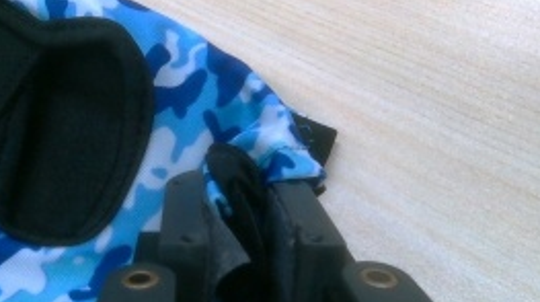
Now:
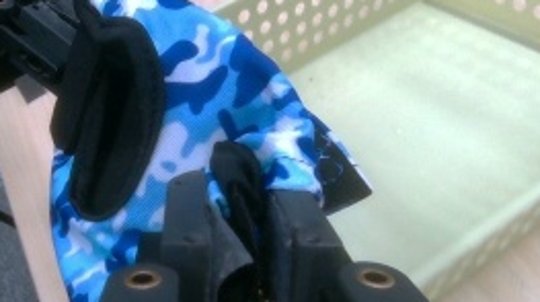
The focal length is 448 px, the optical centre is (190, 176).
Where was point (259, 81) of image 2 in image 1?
moved
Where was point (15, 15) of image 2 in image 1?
moved
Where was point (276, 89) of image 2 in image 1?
moved
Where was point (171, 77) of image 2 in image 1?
moved
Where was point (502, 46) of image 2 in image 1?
out of view
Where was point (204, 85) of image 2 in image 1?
moved
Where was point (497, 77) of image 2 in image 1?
out of view
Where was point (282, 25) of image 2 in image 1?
out of view
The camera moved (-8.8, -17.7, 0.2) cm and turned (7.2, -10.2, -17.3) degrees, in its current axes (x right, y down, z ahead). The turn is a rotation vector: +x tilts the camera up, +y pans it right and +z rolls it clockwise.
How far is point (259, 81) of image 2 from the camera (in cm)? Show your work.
Match in image 1: it moved, so can't triangulate
Depth by eye: about 9.1 cm
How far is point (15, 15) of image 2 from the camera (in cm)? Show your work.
Match in image 1: it moved, so can't triangulate
Depth by eye: about 15.9 cm
